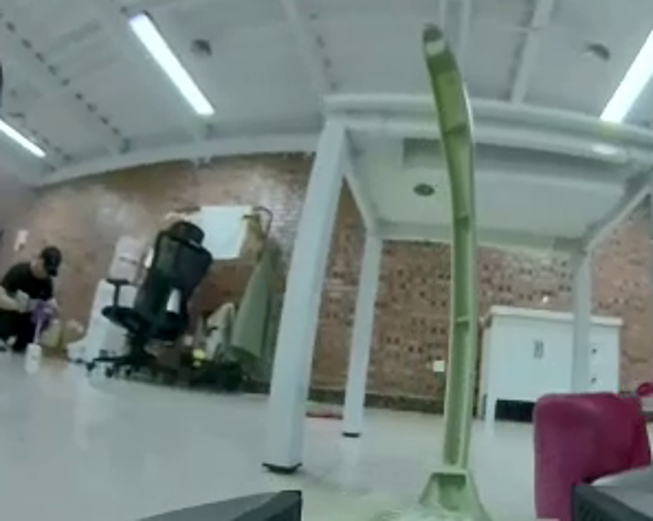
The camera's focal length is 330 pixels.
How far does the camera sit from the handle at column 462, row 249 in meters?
About 0.18 m.
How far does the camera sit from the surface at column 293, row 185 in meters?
About 3.50 m.
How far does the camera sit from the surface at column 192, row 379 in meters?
About 2.54 m.
